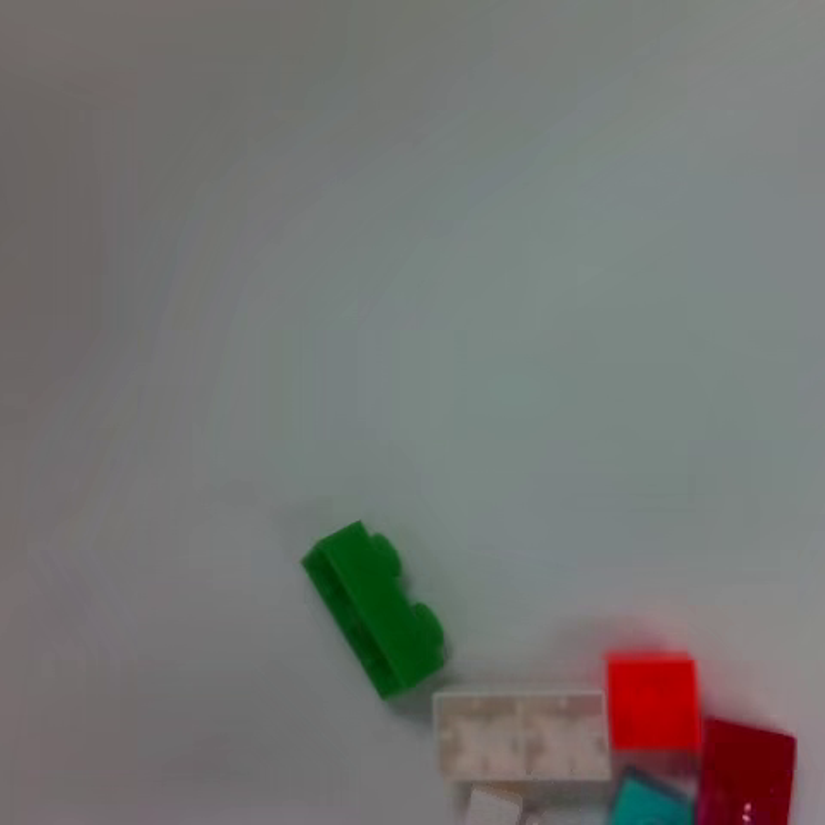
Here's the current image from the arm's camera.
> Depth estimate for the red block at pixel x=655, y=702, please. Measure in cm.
approx. 18.8 cm
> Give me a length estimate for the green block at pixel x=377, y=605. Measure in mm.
approx. 32 mm
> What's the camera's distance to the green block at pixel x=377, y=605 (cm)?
approx. 19.2 cm
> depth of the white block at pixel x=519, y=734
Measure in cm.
approx. 19.1 cm
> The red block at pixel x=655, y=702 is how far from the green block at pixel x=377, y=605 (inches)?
approx. 2.1 in
